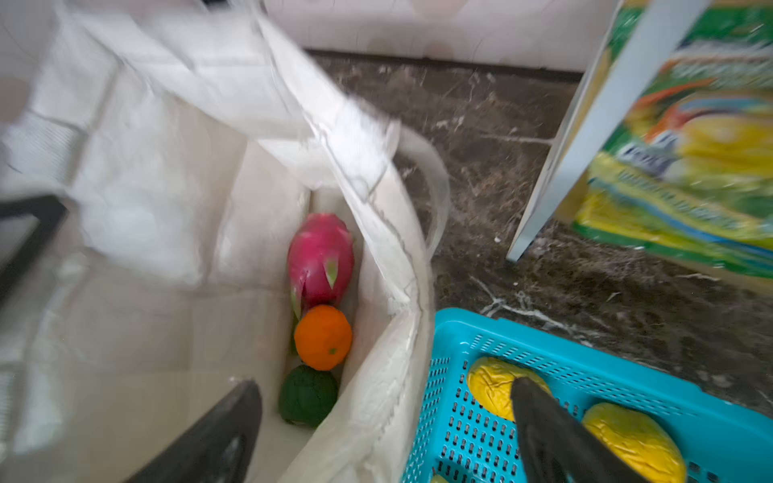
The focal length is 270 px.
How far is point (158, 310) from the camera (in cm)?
25.9
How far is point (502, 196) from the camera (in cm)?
37.2
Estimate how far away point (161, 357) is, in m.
0.254
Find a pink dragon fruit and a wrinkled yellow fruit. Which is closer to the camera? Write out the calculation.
Pink dragon fruit: at (320, 255), depth ≈ 32.0 cm
Wrinkled yellow fruit: at (492, 374), depth ≈ 27.5 cm
Comparison: 27.5 < 32.0
Closer to the camera: wrinkled yellow fruit
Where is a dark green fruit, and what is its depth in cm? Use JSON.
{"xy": [310, 388], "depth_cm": 30.9}
